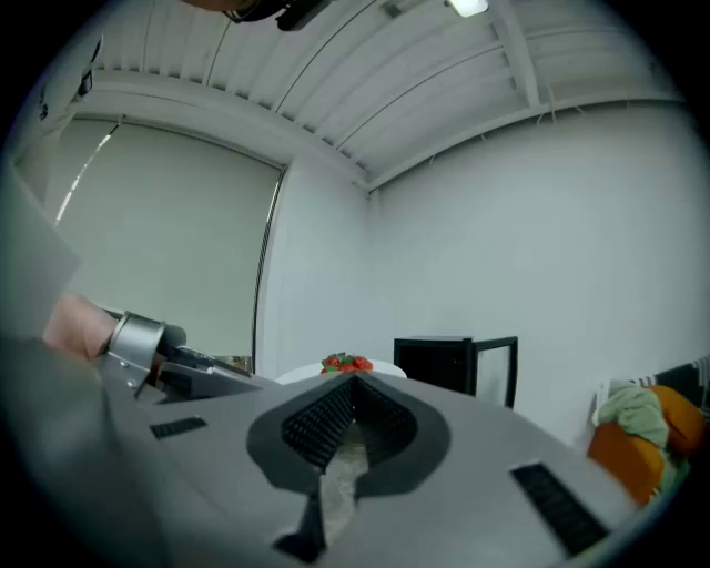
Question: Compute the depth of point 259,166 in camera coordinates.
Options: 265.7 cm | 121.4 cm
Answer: 121.4 cm

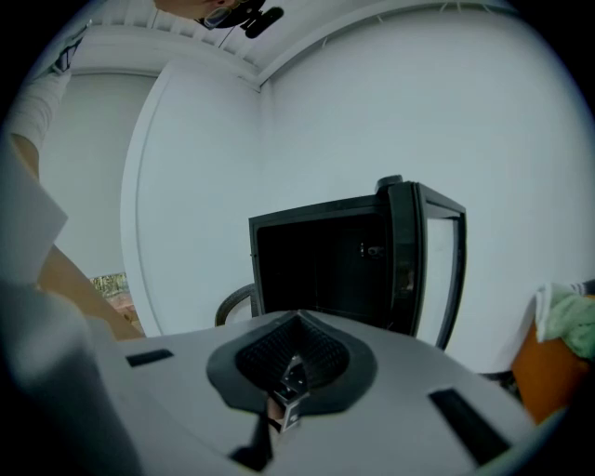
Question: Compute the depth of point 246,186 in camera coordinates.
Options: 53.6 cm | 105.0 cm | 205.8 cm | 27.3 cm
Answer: 105.0 cm

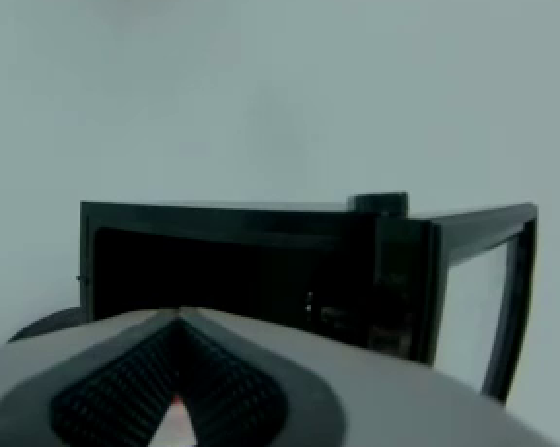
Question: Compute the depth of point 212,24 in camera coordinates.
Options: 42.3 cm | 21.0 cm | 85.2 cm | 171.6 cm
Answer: 85.2 cm

